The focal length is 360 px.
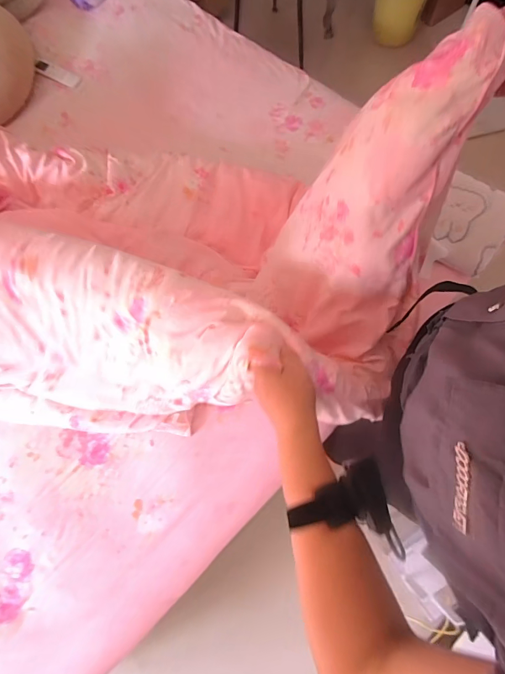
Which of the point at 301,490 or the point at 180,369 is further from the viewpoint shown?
the point at 180,369

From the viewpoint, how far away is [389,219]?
1.481ft

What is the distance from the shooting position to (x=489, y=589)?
17.0cm

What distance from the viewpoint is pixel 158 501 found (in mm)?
763

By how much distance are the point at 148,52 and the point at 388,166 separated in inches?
44.80

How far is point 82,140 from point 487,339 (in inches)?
49.06

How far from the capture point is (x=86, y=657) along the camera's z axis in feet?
2.256

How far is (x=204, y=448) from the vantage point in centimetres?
79.1

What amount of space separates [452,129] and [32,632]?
1058 millimetres

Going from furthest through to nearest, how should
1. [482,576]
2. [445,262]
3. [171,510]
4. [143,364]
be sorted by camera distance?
[445,262] → [171,510] → [143,364] → [482,576]

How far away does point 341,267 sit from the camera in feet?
1.689

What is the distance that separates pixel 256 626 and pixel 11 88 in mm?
1816

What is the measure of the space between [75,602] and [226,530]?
12.38 inches

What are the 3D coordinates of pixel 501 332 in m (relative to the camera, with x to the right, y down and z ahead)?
(0.153, -0.003, 0.216)

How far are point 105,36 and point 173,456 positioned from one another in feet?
4.482

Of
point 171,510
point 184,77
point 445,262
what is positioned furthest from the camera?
point 184,77

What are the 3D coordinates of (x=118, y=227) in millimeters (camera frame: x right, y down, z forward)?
(-298, -245, 807)

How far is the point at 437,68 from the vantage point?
0.377 metres

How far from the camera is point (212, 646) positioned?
111.4 cm

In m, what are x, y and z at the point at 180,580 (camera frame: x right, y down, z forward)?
(-0.140, 0.477, 0.714)

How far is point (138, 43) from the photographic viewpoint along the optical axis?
116.1 cm

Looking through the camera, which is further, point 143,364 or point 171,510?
point 171,510

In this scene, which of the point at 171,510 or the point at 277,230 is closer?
the point at 171,510
